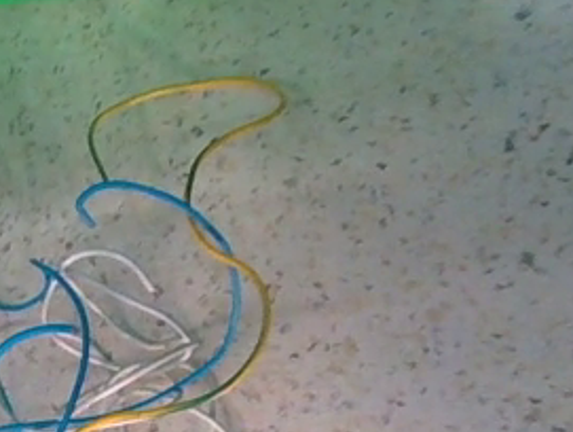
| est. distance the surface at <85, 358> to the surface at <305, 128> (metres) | 0.10 |
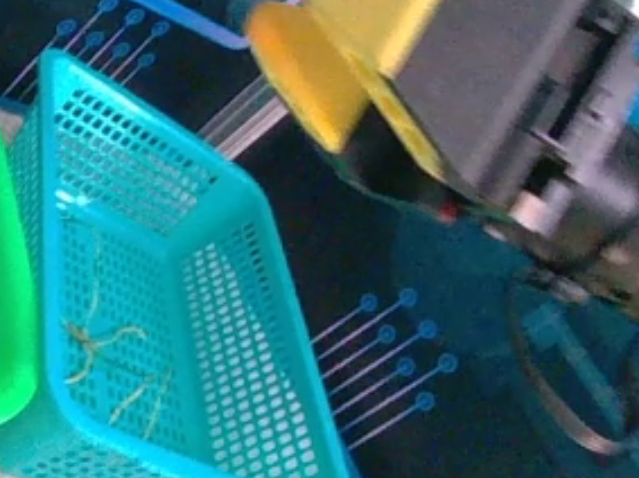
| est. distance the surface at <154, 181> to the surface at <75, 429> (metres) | 0.36 |
